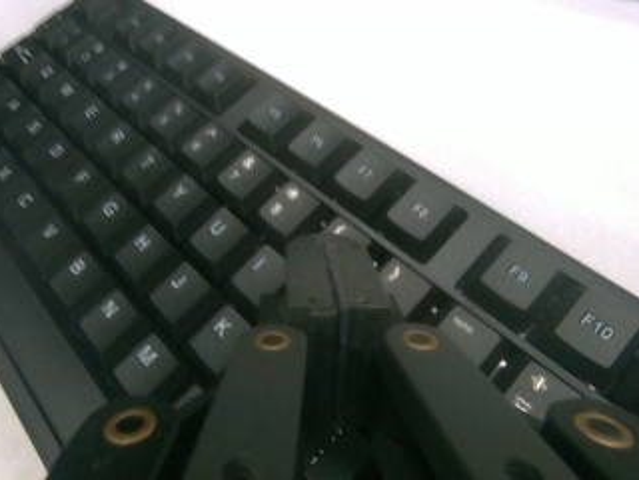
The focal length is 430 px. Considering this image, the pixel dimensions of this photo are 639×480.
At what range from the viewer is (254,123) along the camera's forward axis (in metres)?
0.14

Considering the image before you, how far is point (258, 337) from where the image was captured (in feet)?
0.23

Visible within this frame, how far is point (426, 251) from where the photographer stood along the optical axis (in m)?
0.11

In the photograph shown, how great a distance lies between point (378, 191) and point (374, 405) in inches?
2.38

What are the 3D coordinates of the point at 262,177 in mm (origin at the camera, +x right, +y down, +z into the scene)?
(-17, -18, 127)

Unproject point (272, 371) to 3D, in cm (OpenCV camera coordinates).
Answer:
(-0.7, 1.9, 6.2)

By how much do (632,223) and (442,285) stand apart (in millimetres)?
67

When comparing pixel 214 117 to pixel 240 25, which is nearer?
pixel 214 117

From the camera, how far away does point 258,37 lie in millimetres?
191

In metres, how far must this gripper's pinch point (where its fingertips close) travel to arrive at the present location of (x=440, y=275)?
0.03

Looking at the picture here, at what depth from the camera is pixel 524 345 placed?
10.2 centimetres

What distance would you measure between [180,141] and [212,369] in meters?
0.08

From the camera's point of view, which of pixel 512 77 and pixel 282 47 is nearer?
pixel 512 77

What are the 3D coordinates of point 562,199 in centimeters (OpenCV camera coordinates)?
(7.4, -1.3, 14.0)

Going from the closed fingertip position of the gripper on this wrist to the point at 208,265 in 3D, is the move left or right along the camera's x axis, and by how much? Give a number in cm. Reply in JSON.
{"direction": "left", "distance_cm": 3.0}

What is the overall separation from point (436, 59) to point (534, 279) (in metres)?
0.10

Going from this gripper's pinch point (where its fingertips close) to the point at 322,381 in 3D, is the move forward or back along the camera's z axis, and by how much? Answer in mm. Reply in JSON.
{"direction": "back", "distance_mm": 35}

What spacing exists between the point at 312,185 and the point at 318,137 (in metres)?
0.01

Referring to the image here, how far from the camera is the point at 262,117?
0.14m

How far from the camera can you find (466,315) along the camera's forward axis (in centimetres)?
10.3

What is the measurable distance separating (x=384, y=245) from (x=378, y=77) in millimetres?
85

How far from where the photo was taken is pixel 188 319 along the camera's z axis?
0.11 metres

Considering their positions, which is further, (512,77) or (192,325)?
(512,77)

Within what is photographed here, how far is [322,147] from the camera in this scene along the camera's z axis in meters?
0.13

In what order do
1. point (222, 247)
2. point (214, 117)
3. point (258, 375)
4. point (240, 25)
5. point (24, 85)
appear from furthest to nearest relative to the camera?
point (240, 25)
point (24, 85)
point (214, 117)
point (222, 247)
point (258, 375)

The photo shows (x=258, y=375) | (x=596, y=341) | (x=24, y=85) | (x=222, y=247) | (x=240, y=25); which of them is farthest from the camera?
(x=240, y=25)

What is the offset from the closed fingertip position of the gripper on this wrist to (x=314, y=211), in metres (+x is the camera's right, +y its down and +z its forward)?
(-0.001, -0.017, 0.007)
